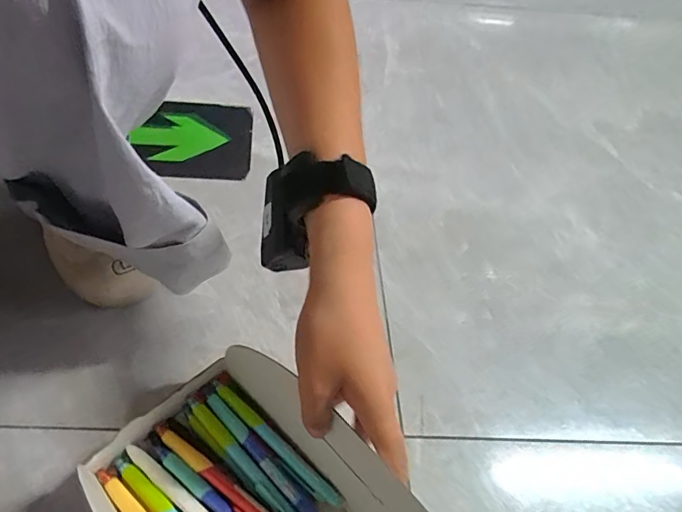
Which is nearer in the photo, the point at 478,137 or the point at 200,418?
the point at 200,418

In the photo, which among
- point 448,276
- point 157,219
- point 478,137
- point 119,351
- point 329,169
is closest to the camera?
point 157,219

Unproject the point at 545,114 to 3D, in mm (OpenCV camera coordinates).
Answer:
(327, -229, 814)

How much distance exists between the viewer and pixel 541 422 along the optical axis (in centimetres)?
45.0

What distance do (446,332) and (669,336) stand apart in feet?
0.819

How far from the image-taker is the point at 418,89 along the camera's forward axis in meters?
0.777

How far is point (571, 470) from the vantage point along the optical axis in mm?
431

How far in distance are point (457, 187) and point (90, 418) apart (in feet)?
1.666

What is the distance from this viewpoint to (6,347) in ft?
1.252

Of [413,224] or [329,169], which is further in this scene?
[413,224]

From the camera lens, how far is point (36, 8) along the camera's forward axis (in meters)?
0.134

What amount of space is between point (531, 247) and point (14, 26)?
0.577 metres

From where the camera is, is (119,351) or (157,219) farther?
(119,351)

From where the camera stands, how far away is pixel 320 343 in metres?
0.258

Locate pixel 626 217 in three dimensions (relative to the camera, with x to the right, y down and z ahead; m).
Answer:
(0.373, -0.050, 0.671)

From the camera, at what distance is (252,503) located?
1.076 feet

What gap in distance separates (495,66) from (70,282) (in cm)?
80.9

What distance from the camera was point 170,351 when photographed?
414 millimetres

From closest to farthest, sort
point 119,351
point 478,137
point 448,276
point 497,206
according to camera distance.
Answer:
point 119,351 < point 448,276 < point 497,206 < point 478,137

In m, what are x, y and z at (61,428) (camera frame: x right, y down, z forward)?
(-0.236, 0.146, 0.356)

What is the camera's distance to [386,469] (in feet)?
0.891

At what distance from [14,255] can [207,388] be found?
0.241 m

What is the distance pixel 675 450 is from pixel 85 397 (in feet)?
1.761
